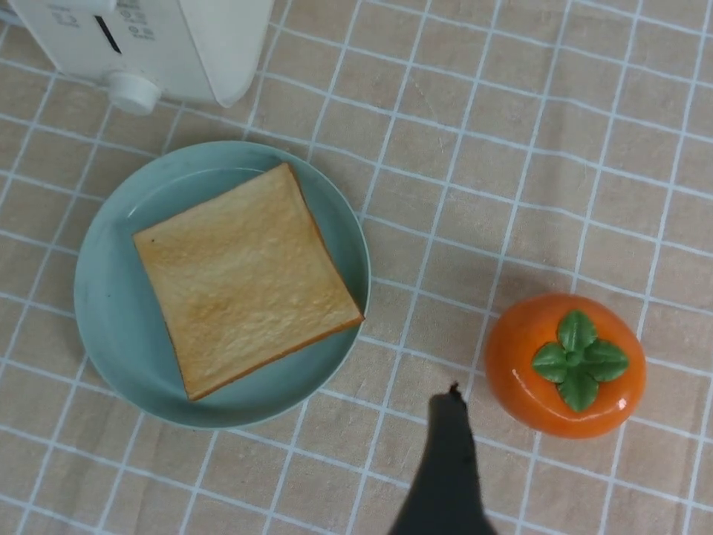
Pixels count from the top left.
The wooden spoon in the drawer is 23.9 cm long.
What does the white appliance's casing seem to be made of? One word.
Plastic

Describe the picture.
A slice of bread on a round blue-green plate sits on a checked cloth, with a shiny orange fruit-shaped object with green leaves to the right, part of a white appliance at the top left and a dark blurry shape at the bottom.

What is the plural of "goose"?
The plural of "goose" is "geese".

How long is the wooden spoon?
The wooden spoon is 23.9 cm long.

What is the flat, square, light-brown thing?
It is a slice of bread.

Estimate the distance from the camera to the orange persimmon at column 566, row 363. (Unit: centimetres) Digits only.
37.3

